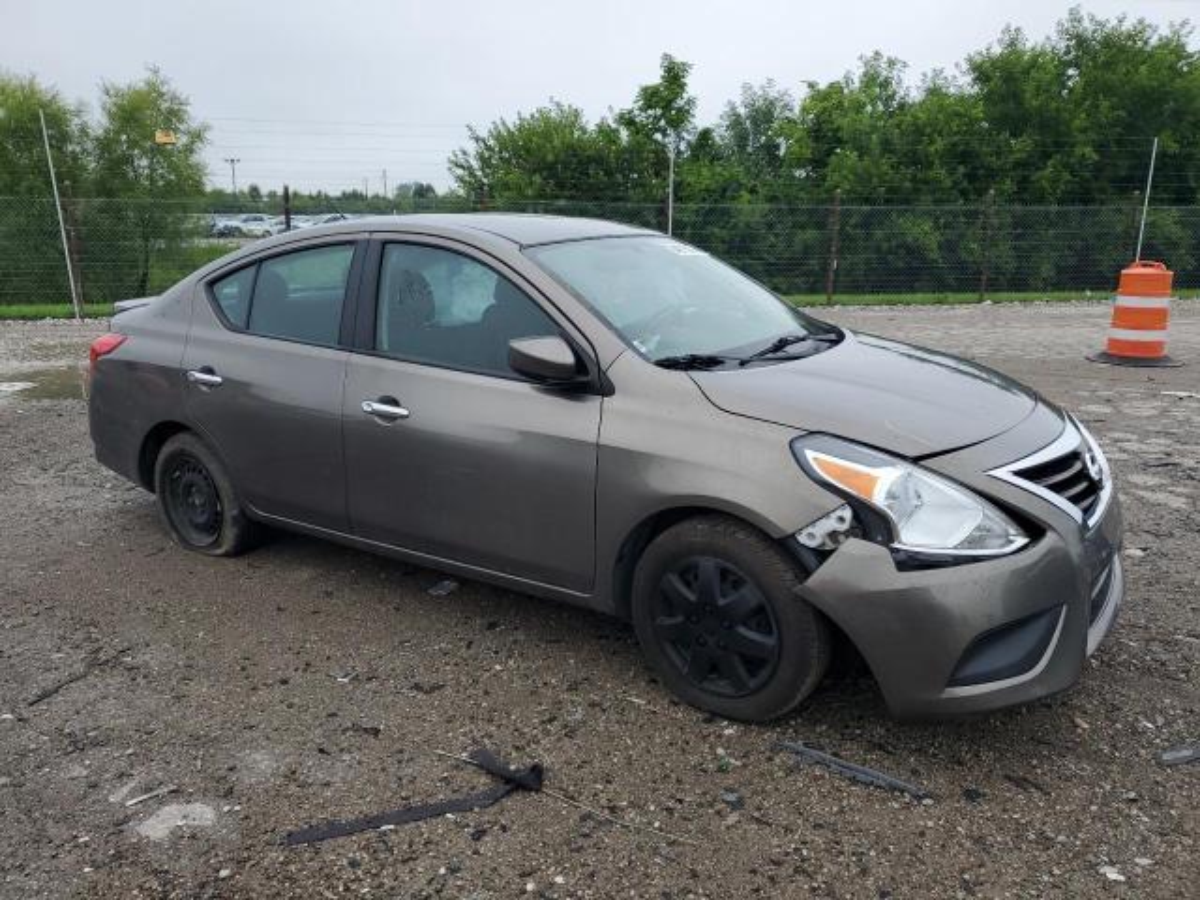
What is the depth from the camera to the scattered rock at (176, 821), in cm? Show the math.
Edges: (135, 830), (216, 810)
Real span parallel to the image plane ~ 23.5 cm
Apparent span = sqrt((216 - 135)**2 + (830 - 810)**2) = 83 px
Focal length ~ 1010 px
Depth = focal length * real span / apparent span = 1010 * 23.5 / 83 = 286.0 cm
